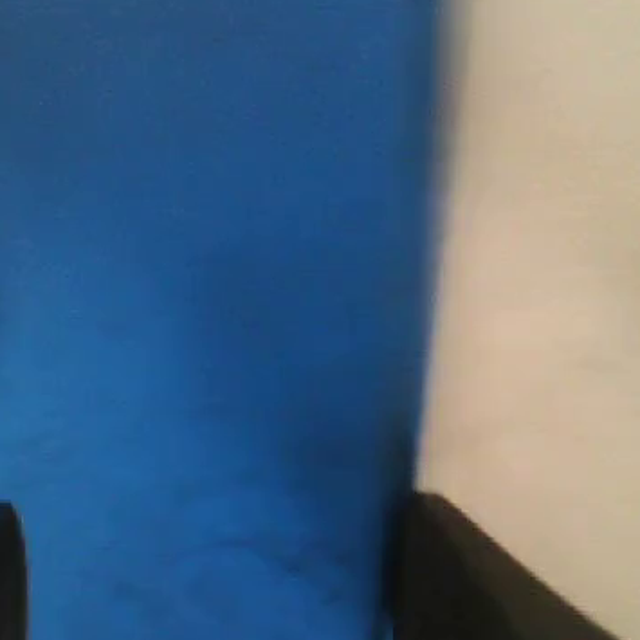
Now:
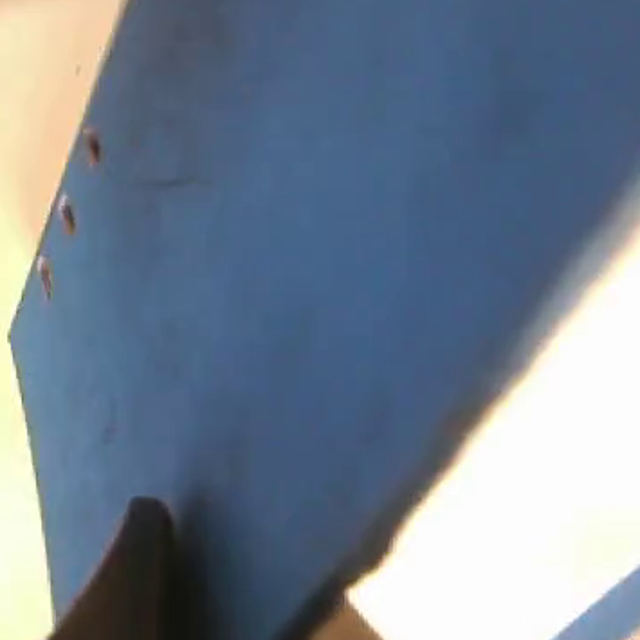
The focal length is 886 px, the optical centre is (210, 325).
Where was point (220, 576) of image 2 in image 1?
on the gripper
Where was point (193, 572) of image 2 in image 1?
on the gripper
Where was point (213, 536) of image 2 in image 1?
on the gripper
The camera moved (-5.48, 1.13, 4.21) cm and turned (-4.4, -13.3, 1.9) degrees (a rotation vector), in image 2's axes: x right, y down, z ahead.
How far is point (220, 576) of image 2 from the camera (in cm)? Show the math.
In image 1: it moves with the camera, so can't triangulate
Estimated depth: about 9.5 cm
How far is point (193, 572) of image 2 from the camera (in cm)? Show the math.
In image 1: it moves with the camera, so can't triangulate
Estimated depth: about 9.9 cm
